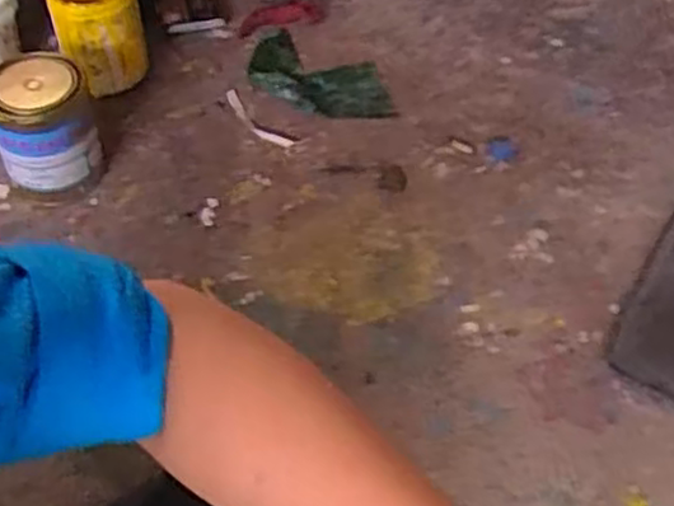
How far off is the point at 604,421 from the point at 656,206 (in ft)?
0.92

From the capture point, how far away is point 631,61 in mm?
1129

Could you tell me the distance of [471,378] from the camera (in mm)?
834

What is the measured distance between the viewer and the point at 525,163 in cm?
101.2

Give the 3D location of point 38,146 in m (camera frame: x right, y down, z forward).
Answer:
(-0.308, -0.110, 0.898)

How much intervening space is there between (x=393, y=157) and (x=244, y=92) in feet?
0.69

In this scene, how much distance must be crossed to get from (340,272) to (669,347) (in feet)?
1.05

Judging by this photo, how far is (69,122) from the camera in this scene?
888 mm

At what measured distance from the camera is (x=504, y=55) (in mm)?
1135

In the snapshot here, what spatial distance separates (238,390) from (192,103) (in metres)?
0.82

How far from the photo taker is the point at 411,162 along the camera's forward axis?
39.79 inches

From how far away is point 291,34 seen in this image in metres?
1.16

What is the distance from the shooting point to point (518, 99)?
3.573ft

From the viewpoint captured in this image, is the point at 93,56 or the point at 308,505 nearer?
the point at 308,505

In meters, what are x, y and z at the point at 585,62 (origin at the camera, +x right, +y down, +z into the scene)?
(0.313, -0.240, 1.125)

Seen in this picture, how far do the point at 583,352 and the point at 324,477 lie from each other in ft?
2.04

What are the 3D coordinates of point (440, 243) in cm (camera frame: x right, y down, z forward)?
(11.0, -1.0, 94.4)

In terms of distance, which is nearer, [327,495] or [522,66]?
[327,495]

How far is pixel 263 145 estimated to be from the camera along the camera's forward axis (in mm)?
1027

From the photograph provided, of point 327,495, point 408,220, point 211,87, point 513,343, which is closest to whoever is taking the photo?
point 327,495

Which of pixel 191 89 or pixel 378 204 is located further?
pixel 191 89

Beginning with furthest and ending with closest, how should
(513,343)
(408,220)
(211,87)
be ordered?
(211,87) > (408,220) > (513,343)

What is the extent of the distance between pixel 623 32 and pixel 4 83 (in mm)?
770
